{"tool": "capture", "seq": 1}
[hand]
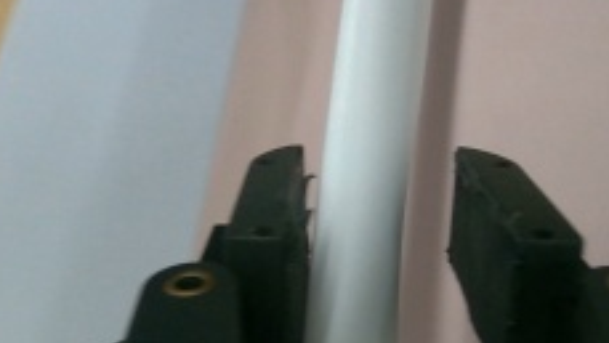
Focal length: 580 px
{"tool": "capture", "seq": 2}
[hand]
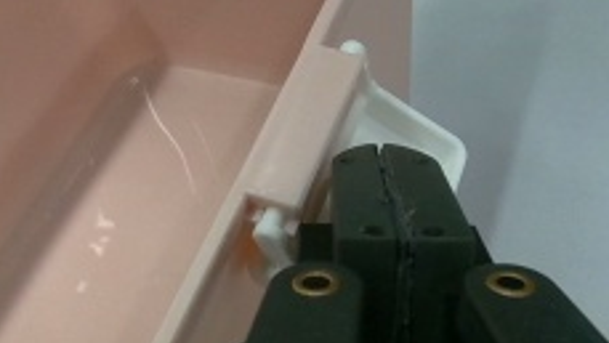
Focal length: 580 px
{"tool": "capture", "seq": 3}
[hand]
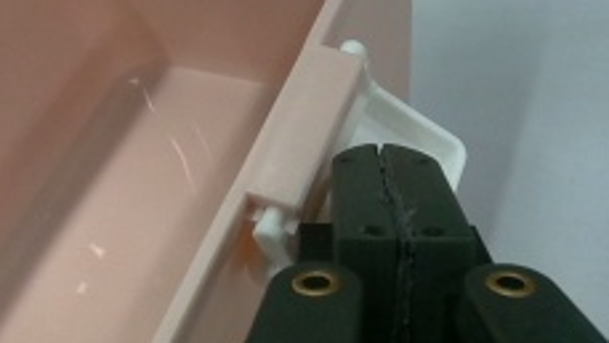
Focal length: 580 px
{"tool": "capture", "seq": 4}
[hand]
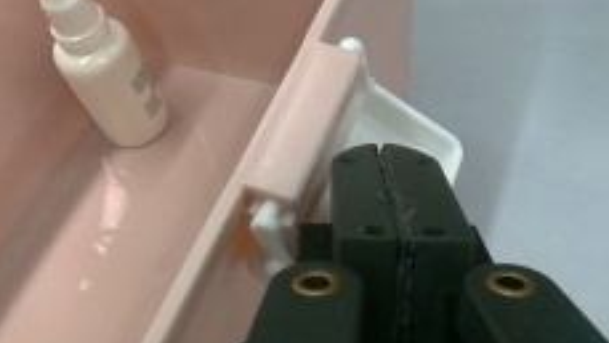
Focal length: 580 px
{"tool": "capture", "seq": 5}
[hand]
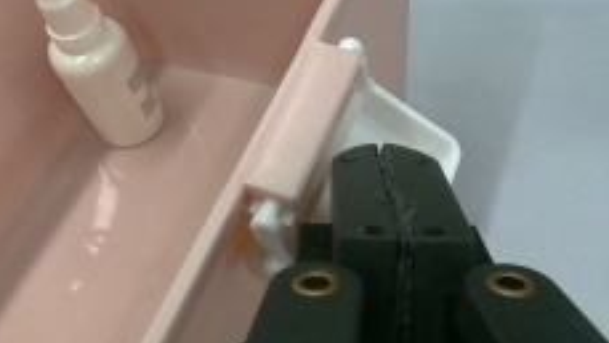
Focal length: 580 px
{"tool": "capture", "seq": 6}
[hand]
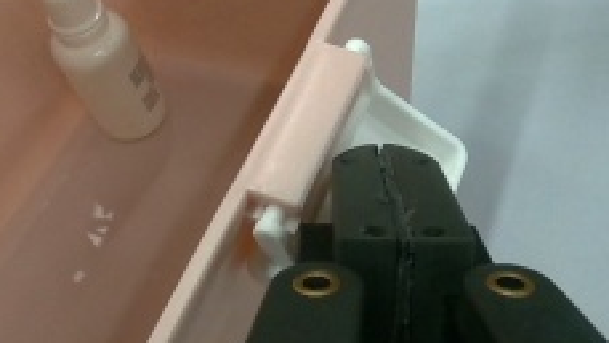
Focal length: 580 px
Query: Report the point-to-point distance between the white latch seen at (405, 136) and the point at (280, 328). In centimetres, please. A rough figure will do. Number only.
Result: 6
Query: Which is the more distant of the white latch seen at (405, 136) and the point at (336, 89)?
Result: white latch seen at (405, 136)
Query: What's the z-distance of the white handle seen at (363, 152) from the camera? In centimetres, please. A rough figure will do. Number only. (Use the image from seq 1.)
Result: 10
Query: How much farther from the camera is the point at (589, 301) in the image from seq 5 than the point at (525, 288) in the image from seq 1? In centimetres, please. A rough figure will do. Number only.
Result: 12
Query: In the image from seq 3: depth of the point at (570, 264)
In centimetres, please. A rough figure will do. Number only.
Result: 20
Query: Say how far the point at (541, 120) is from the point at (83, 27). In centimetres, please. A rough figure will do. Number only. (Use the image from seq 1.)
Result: 32
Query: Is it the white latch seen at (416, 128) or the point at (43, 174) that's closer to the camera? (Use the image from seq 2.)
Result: white latch seen at (416, 128)
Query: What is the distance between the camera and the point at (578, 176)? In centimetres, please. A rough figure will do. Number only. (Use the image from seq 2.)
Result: 22
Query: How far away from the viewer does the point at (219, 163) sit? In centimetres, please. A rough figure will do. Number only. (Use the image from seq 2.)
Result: 25
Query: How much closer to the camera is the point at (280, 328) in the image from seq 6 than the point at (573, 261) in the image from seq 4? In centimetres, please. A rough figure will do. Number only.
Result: 14
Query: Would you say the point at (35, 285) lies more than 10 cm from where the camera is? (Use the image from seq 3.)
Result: Yes
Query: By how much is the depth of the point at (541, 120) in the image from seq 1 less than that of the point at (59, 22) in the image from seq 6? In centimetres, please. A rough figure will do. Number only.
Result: 5
